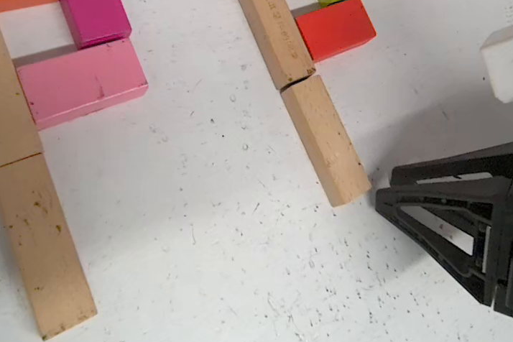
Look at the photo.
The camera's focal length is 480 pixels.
The longest side of the light pink block at 75,83 is approximately 5.9 cm.
Of the red block at 334,29 and the light pink block at 75,83, nearest the camera position is the light pink block.
The estimated width of the light pink block at 75,83 is 3.1 cm.
The red block at 334,29 lies at a distance from the light pink block at 75,83 of about 17.3 cm.
